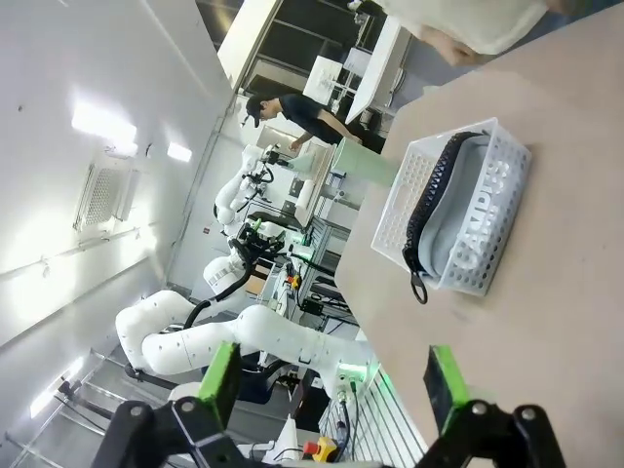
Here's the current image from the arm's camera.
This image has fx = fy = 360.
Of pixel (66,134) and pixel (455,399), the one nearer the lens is pixel (455,399).
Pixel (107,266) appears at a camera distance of 3.76 metres.
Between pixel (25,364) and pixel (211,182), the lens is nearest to pixel (25,364).
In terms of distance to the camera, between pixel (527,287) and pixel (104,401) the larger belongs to pixel (104,401).
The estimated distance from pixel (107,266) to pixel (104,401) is 1.58 metres.
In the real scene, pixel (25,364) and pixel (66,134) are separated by 2.21 metres, point to point.
